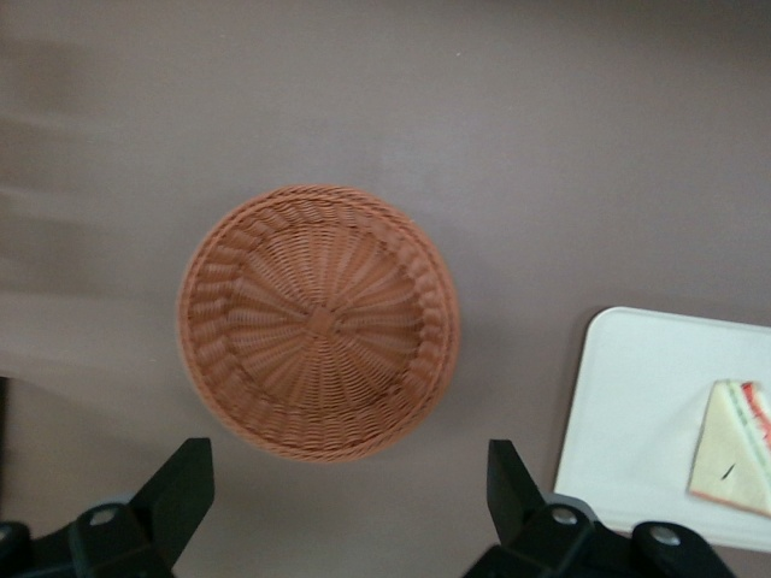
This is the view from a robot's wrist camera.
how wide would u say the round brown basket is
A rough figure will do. approximately 289 mm
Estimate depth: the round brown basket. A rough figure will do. approximately 519 mm
